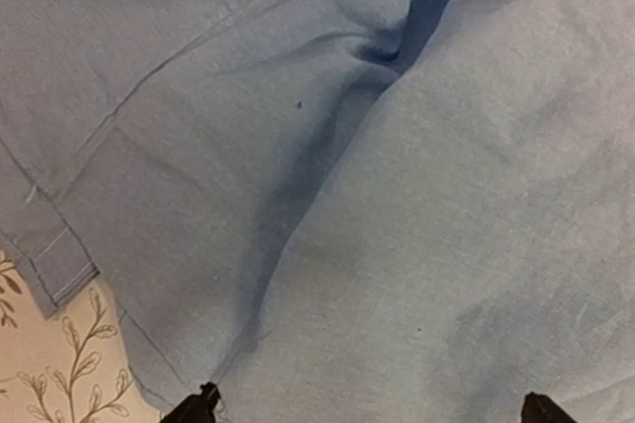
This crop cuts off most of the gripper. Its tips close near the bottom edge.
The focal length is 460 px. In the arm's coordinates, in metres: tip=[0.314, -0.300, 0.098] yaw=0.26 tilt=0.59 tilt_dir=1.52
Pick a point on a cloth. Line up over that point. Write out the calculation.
Cloth: pixel (384, 143)
Spot straight below the gripper: (322, 339)
Error right in the image ≈ 0.017 m
Error up in the image ≈ 0.075 m
Image right, in the arm's axes = (cos(yaw), sin(yaw)) = (cos(0.26), sin(0.26)) = (0.966, 0.257)
Image up, in the arm's axes = (-sin(yaw), cos(yaw)) = (-0.257, 0.966)
Move = error right × image right + error up × image up = 0.017 × (0.966, 0.257) + 0.075 × (-0.257, 0.966) = (-0.003, 0.077) m
New position = tip + move = (0.314, -0.300) + (-0.003, 0.077) = (0.311, -0.223) m
Length of the move = √((-0.003)² + 0.077²) = 0.077 m
Lined up before the move (within 0.02 m)? 0.077 ≥ 0.02, so no
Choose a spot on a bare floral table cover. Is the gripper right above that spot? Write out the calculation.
Bare floral table cover: pixel (40, 404)
Spot straight below the gripper: (322, 339)
Error right in the image ≈ -0.132 m
Error up in the image ≈ -0.038 m
Image right, in the arm's axes = (cos(yaw), sin(yaw)) = (cos(0.26), sin(0.26)) = (0.966, 0.257)
Image up, in the arm's axes = (-sin(yaw), cos(yaw)) = (-0.257, 0.966)
Move = error right × image right + error up × image up = -0.132 × (0.966, 0.257) + (-0.038) × (-0.257, 0.966) = (-0.118, -0.071) m
New position = tip + move = (0.314, -0.300) + (-0.118, -0.071) = (0.196, -0.371) m
Length of the move = √((-0.118)² + (-0.071)²) = 0.138 m
Lined up (within 0.02 m)? 0.138 ≥ 0.02, so no
